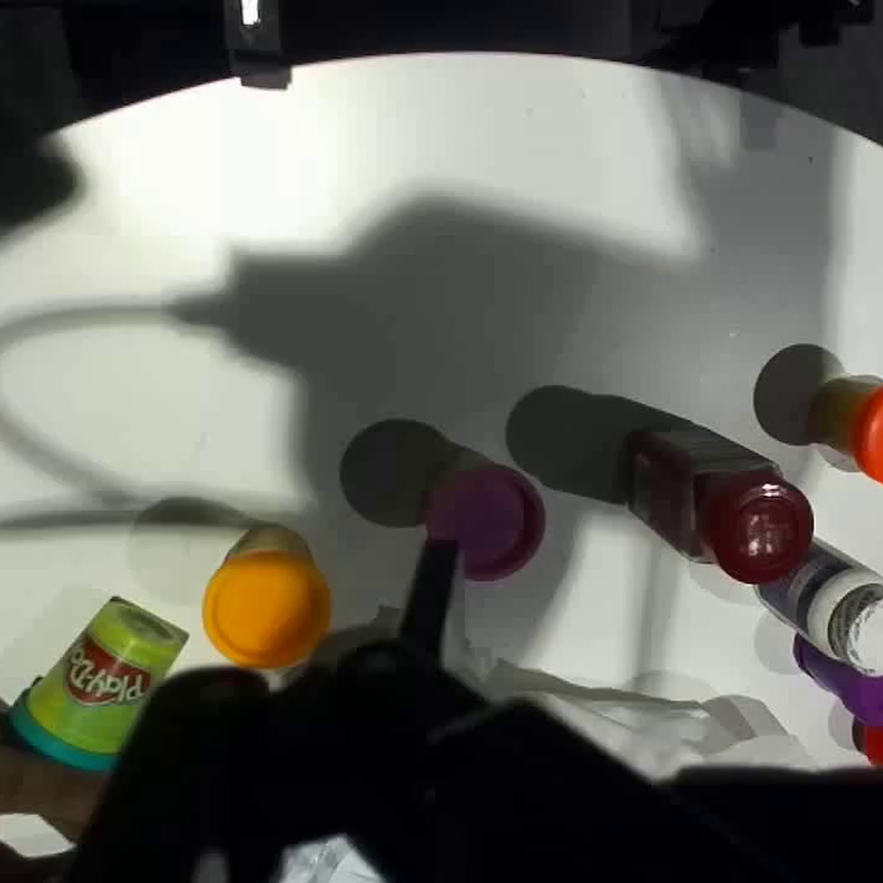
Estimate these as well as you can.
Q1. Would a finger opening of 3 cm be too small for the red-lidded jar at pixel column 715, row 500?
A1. yes

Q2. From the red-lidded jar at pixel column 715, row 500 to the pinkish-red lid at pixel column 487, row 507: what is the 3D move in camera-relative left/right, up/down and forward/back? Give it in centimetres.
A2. 9.2 cm left / 0.4 cm down / 1.9 cm forward

